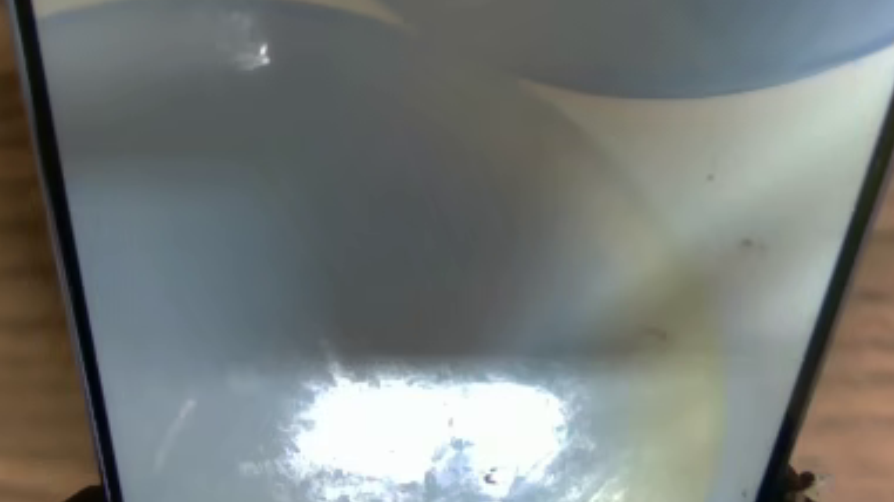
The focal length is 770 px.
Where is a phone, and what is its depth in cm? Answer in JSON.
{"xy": [468, 85], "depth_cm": 6.6}
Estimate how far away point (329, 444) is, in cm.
8.0
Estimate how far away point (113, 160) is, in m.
0.07
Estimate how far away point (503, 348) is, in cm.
7.5
